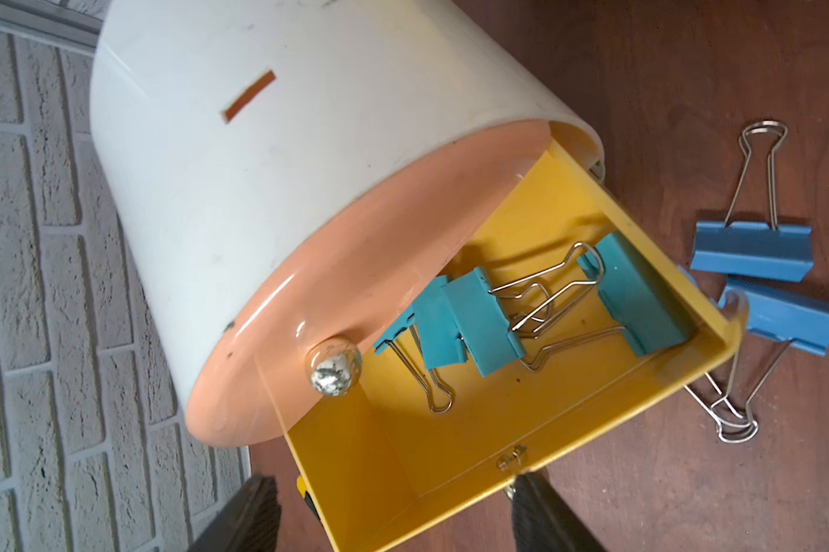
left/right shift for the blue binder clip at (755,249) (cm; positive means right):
20.3
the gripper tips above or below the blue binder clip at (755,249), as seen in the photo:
below
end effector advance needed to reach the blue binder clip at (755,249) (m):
0.150
